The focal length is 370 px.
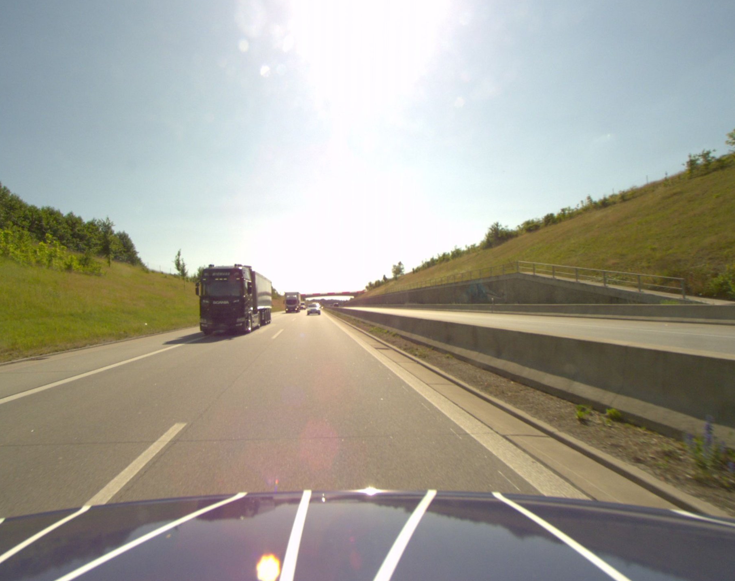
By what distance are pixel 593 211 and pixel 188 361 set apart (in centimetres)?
6012

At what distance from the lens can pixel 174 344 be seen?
15009mm

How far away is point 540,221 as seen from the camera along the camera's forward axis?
70.2 m

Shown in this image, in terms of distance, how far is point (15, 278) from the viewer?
18767 millimetres

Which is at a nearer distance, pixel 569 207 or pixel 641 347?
pixel 641 347

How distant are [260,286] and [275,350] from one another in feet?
39.0

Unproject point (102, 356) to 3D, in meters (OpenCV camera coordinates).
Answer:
(-9.33, 2.31, 11.42)

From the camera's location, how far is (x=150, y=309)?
95.1 feet

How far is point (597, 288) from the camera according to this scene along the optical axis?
26.9 meters

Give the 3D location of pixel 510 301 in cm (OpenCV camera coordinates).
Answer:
(1292, 118, 3745)

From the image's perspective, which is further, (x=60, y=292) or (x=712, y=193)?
(x=712, y=193)

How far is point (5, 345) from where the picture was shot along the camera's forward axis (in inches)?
442

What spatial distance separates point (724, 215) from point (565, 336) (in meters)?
25.0

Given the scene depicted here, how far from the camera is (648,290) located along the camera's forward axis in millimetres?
24367

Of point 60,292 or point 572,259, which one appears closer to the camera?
point 60,292

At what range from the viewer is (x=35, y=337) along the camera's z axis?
13.1 metres

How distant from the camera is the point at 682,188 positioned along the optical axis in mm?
43074

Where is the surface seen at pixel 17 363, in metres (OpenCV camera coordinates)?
(-11.45, 2.37, 10.19)

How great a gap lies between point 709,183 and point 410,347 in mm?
41348

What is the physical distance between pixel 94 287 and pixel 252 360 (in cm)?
2360

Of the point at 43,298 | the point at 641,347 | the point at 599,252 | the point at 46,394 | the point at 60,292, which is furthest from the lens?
the point at 599,252

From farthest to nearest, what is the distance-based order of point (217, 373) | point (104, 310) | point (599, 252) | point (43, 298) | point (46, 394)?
1. point (599, 252)
2. point (104, 310)
3. point (43, 298)
4. point (217, 373)
5. point (46, 394)

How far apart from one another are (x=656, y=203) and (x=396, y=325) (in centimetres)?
3932
